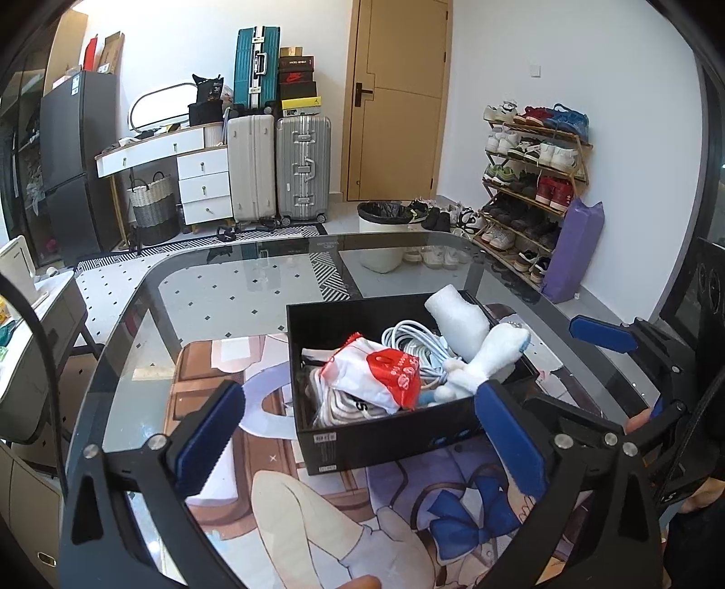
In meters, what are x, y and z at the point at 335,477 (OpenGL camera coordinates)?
(-0.019, -0.132, -0.177)

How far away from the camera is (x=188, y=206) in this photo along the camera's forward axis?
1.50 metres

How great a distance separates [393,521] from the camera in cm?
15.0

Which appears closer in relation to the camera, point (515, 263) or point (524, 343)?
point (524, 343)

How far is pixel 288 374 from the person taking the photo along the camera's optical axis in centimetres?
25.8

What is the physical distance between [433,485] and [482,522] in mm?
52

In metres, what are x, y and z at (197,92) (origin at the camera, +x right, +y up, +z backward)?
(-1.014, 1.297, -1.130)

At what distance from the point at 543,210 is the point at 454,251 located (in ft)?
4.14

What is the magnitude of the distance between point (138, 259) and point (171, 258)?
140.0 centimetres

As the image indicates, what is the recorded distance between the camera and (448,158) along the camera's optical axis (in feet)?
7.26

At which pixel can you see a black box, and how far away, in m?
[371,435], 0.153 m

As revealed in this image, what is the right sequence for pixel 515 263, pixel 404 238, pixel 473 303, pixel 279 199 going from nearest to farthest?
pixel 473 303 < pixel 404 238 < pixel 515 263 < pixel 279 199

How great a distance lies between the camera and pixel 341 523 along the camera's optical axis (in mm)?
147

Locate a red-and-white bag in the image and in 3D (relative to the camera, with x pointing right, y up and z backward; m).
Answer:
[376, 372], at (0.010, -0.043, -0.166)

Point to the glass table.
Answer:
[204,299]

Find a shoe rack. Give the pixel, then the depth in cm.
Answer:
(529, 181), 130.0 cm

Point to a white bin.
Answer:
(383, 225)

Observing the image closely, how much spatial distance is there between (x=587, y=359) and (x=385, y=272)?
38.2cm

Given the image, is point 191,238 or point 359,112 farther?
point 359,112

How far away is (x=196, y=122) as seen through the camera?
1.24 metres

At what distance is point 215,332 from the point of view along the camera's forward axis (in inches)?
12.32

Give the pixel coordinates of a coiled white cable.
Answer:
(410, 340)

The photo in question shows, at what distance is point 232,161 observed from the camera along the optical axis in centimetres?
143.6
